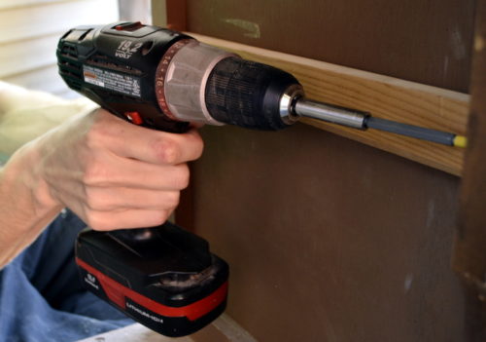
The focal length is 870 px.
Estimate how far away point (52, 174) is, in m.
0.784
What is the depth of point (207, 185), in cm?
83.7
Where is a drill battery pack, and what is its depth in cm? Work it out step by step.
Location: (156, 277)
Opposite edges: (76, 247), (225, 300)
Size in pixels = sqrt((225 - 76)**2 + (300 - 247)**2) = 158 px
Real size ~ 14.1 cm
Depth = focal length * real size / size in pixels = 870 * 14.1 / 158 = 77.6 cm
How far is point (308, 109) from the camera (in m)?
0.596
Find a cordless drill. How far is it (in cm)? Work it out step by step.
Location: (174, 103)
Opposite edges: (148, 325), (197, 42)
Size in pixels = sqrt((197 - 148)**2 + (325 - 42)**2) = 287 px
Real size ~ 23.1 cm
Depth = focal length * real size / size in pixels = 870 * 23.1 / 287 = 70.0 cm
